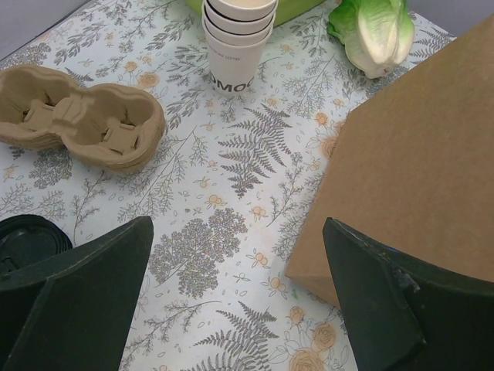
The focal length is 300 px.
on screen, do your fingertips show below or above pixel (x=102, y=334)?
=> above
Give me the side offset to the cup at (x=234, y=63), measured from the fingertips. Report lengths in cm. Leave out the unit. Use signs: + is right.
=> -0.9
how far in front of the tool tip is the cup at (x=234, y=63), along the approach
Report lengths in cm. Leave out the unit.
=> 29.0
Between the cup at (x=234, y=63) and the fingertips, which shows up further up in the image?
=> the cup at (x=234, y=63)
